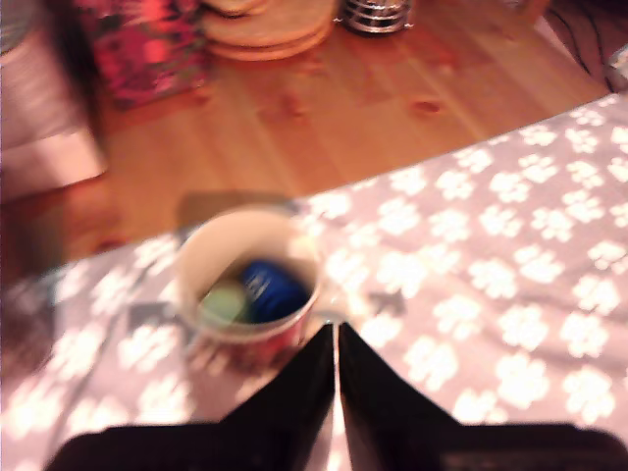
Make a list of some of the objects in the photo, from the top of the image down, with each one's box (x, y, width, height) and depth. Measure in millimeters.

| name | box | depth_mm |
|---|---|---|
| pink floral box | [74, 0, 133, 107] | 392 |
| round wooden board | [202, 0, 135, 47] | 470 |
| round wooden board | [208, 21, 126, 41] | 475 |
| white container | [0, 22, 105, 179] | 335 |
| white paper cup | [176, 206, 147, 159] | 279 |
| green ball | [201, 282, 46, 41] | 276 |

